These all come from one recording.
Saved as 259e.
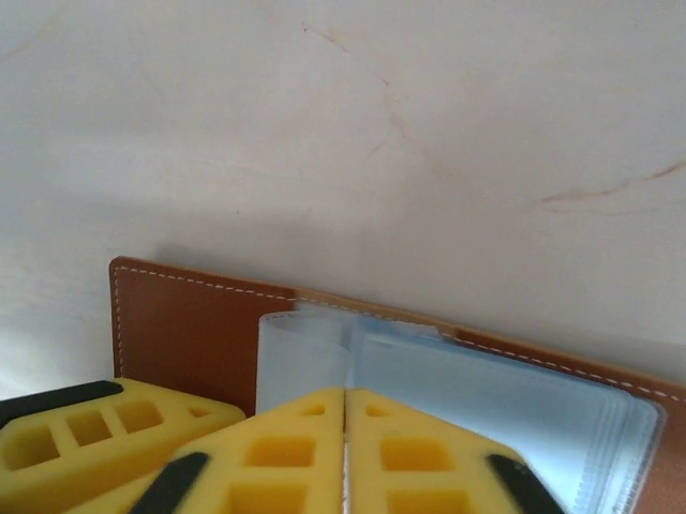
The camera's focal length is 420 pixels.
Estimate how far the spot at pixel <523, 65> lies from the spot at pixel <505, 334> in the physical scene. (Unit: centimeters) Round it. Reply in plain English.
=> The estimated distance from the spot at pixel <523, 65> to the spot at pixel <505, 334> is 6 centimetres.
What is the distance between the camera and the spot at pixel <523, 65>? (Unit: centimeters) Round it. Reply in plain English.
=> The depth of the spot at pixel <523, 65> is 9 centimetres.
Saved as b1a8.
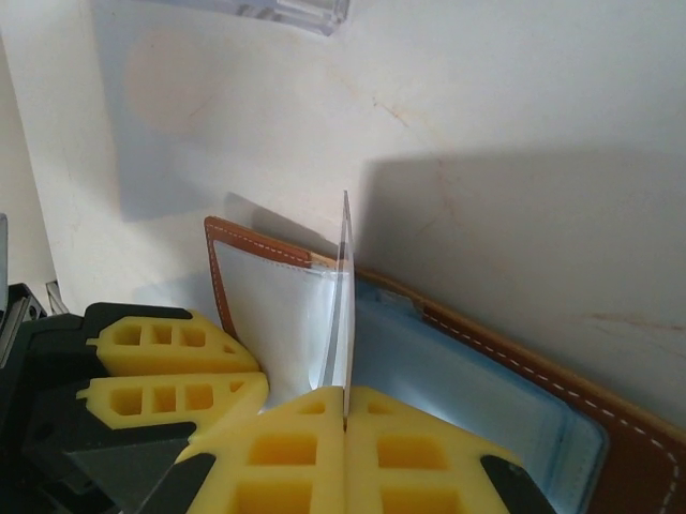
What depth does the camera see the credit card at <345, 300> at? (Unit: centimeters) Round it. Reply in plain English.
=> The camera sees the credit card at <345, 300> at a depth of 12 centimetres.
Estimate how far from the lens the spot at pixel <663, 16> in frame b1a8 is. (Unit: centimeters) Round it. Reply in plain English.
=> Relative to the camera, the spot at pixel <663, 16> in frame b1a8 sits at a depth of 6 centimetres.
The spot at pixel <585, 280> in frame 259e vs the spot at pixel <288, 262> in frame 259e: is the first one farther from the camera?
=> nope
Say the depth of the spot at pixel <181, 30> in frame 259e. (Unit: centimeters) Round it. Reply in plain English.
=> The estimated depth of the spot at pixel <181, 30> in frame 259e from the camera is 11 centimetres.
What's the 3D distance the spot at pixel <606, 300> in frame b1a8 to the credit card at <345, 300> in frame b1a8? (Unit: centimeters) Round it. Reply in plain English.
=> Between the spot at pixel <606, 300> in frame b1a8 and the credit card at <345, 300> in frame b1a8, the distance is 6 centimetres.
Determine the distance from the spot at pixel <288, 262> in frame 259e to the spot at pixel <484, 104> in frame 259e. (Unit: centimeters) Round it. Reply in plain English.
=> As the crow flies, the spot at pixel <288, 262> in frame 259e to the spot at pixel <484, 104> in frame 259e is 6 centimetres.
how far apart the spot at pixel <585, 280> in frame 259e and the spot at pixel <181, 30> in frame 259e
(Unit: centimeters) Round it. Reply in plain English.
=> distance from the spot at pixel <585, 280> in frame 259e to the spot at pixel <181, 30> in frame 259e is roughly 12 centimetres
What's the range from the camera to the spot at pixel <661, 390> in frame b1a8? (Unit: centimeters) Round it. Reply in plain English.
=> The scene depth at the spot at pixel <661, 390> in frame b1a8 is 7 centimetres.
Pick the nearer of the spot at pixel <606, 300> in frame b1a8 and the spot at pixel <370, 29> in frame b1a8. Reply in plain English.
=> Comparing the spot at pixel <606, 300> in frame b1a8 with the spot at pixel <370, 29> in frame b1a8, the nearer to the camera is the spot at pixel <606, 300> in frame b1a8.
